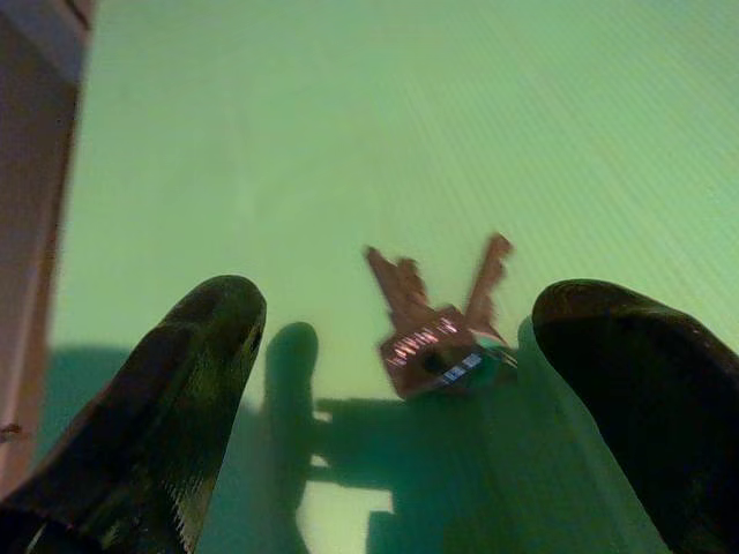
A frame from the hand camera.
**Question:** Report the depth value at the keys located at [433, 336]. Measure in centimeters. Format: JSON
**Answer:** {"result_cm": 12.8}

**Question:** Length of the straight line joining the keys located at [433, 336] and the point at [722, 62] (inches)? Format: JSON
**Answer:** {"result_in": 5.5}

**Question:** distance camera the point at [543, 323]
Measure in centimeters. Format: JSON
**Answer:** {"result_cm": 9.8}

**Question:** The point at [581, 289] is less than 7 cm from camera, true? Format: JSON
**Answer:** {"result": false}

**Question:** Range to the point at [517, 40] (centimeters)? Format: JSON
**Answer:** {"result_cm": 18.6}

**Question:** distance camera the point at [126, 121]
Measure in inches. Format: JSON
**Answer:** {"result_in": 8.6}

